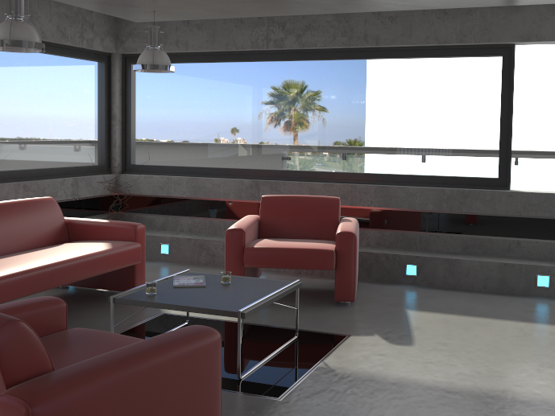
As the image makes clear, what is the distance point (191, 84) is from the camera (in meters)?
8.64

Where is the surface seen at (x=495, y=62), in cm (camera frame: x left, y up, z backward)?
(-226, 151, -727)

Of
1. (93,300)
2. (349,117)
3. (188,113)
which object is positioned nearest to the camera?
(93,300)

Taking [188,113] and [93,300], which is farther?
[188,113]

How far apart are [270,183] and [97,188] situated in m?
2.12

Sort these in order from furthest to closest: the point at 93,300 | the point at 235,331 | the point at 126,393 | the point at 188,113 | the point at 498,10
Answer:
1. the point at 188,113
2. the point at 498,10
3. the point at 93,300
4. the point at 235,331
5. the point at 126,393

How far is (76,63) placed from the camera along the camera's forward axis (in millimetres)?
8326

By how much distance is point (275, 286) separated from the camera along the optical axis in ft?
16.9

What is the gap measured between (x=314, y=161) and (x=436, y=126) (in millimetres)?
1432

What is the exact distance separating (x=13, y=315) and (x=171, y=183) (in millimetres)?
5281

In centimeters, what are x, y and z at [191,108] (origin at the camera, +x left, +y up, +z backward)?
(105, 122, -867)

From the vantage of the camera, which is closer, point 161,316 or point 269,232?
point 161,316

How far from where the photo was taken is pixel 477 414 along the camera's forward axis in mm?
3938

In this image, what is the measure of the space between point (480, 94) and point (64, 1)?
419 centimetres

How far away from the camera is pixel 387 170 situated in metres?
7.82

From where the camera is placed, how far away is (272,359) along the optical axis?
16.0 ft

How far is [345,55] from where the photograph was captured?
781 centimetres

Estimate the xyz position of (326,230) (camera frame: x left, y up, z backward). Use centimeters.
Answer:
(-48, -22, -702)

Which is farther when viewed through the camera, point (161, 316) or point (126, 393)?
point (161, 316)

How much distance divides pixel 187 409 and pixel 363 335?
267cm

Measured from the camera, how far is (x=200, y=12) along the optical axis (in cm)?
668

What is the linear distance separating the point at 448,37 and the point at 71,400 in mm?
5890

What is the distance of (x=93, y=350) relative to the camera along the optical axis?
10.9 ft
